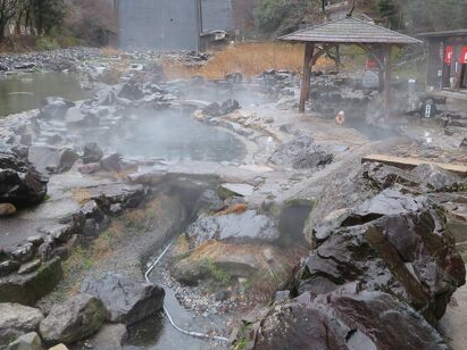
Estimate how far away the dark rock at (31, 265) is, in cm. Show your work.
Endpoints: (17, 272), (41, 261)
Physical span: about 25.9 cm
Apparent span = sqrt((41 - 17)^2 + (272 - 261)^2) = 26 px
Focal length: about 490 px
Distance from the camera = focal length * physical span / apparent span = 490 * 25.9 / 26 = 488.1 cm
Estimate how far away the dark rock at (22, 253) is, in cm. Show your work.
Endpoints: (11, 259), (34, 246)
Physical span: about 26.2 cm
Apparent span = sqrt((34 - 11)^2 + (259 - 246)^2) = 26 px
Distance from the camera = focal length * physical span / apparent span = 490 * 26.2 / 26 = 493.8 cm
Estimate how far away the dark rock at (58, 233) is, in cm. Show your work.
Endpoints: (45, 237), (73, 229)
Physical span: about 32.4 cm
Apparent span = sqrt((73 - 45)^2 + (237 - 229)^2) = 29 px
Distance from the camera = focal length * physical span / apparent span = 490 * 32.4 / 29 = 547.4 cm
